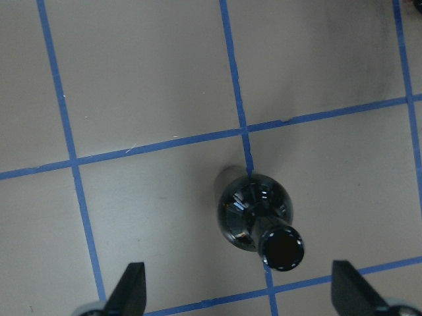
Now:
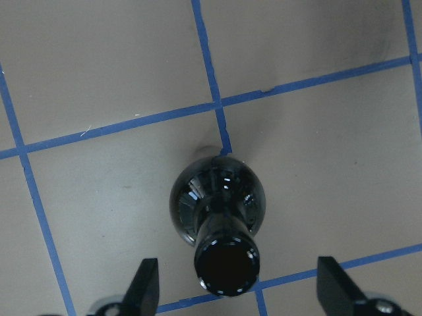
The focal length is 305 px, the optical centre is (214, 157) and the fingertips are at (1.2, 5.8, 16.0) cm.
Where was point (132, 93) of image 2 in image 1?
[172, 118]
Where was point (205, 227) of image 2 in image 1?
[258, 225]
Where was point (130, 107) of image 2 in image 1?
[169, 130]
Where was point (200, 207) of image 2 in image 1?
[247, 213]
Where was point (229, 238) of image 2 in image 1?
[282, 230]
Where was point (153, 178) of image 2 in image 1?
[185, 191]
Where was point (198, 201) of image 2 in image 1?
[244, 208]
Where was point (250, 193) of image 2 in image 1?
[282, 204]
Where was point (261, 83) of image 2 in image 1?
[281, 114]
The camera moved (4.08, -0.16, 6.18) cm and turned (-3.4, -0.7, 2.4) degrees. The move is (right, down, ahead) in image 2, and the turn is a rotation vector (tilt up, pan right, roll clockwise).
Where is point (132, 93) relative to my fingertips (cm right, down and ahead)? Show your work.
Same point in image 1: (172, 118)
Lens distortion: small
With the camera's turn undone = (172, 118) rotated by (3.4, 0.7, -2.4) degrees = (173, 101)
Disparity in x = 173 − 132 = 41 px
Pixels from centre = 173 − 214 = -41 px
Depth = (focal length × move right − pixels from centre × move ahead) / disparity = (305 × 4.08 − (-41) × 6.18) / 41 = (1244.4 − (-253.38)) / 41 = 1497.78 / 41 = 36.5 cm
Right of the camera = (x − centre x) × depth / focal length = (132 − 214) × 36.5 / 305 = -9.8 cm
Down from the camera = (y − centre y) × depth / focal length = (93 − 157) × 36.5 / 305 = -7.7 cm
Offset = (right, down, depth) − fingertips = (-9.8, -7.7, 36.5) − (1.2, 5.8, 16.0) = (-11.0, -13.5, 20.5) cm
If I closed now, would that point be between the fingertips? no
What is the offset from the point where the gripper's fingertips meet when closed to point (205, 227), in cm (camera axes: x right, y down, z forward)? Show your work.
Same point in image 1: (258, 225)
Lens distortion: small
With the camera's turn undone = (258, 225) rotated by (3.4, 0.7, -2.4) degrees = (264, 204)
Disparity in x = 264 − 205 = 59 px
Pixels from centre = 264 − 214 = 50 px
Depth = (focal length × move right − pixels from centre × move ahead) / disparity = (305 × 4.08 − 50 × 6.18) / 59 = (1244.4 − 309) / 59 = 935.4 / 59 = 15.9 cm
Right of the camera = (x − centre x) × depth / focal length = (205 − 214) × 15.9 / 305 = -0.5 cm
Down from the camera = (y − centre y) × depth / focal length = (227 − 157) × 15.9 / 305 = 3.6 cm
Offset = (right, down, depth) − fingertips = (-0.5, 3.6, 15.9) − (1.2, 5.8, 16.0) = (-1.7, -2.2, -0.1) cm
If I closed now, would that point be between the fingertips? no
